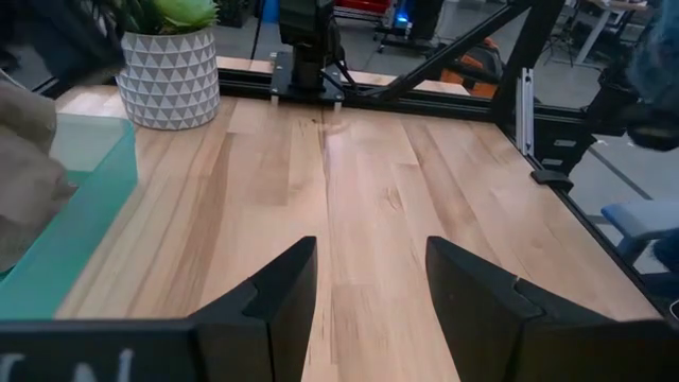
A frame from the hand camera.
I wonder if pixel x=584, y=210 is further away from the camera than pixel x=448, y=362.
Yes
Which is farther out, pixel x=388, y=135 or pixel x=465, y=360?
Pixel x=388, y=135
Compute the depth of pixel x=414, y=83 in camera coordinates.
59.0 centimetres
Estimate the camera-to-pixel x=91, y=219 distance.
28.9 centimetres
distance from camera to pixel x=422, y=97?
64.9 centimetres
